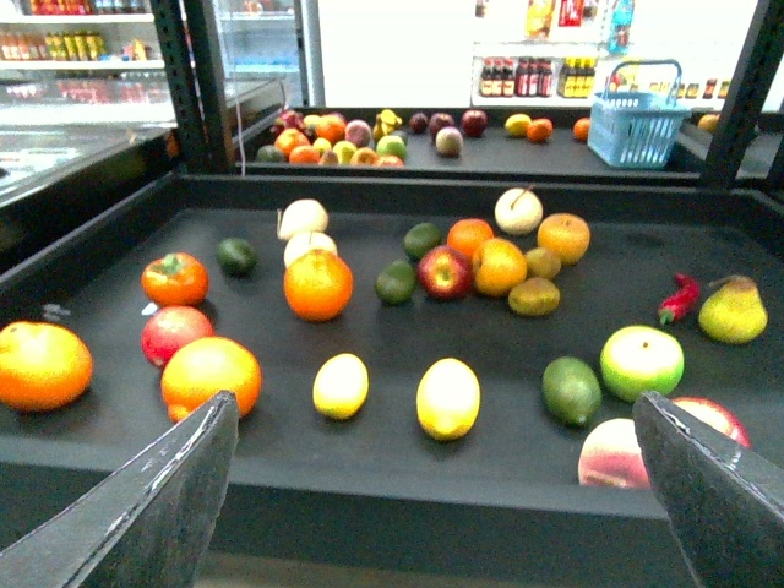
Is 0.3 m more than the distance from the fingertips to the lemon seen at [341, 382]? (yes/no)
no

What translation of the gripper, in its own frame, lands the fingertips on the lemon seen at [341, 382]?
left 0.064 m, down 0.270 m and forward 0.333 m

